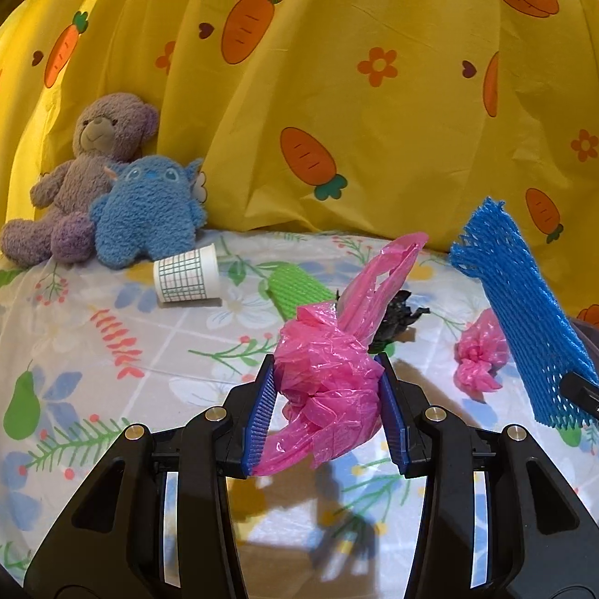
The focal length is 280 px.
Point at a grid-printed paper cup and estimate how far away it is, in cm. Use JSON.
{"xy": [190, 275], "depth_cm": 28.6}
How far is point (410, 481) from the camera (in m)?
0.18
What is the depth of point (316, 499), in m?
0.16
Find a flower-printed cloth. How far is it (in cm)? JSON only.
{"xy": [90, 371], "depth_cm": 19.2}
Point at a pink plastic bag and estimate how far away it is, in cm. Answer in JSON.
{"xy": [328, 377], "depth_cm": 9.5}
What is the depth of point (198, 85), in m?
0.34
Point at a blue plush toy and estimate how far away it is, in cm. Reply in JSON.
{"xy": [149, 215], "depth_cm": 33.8}
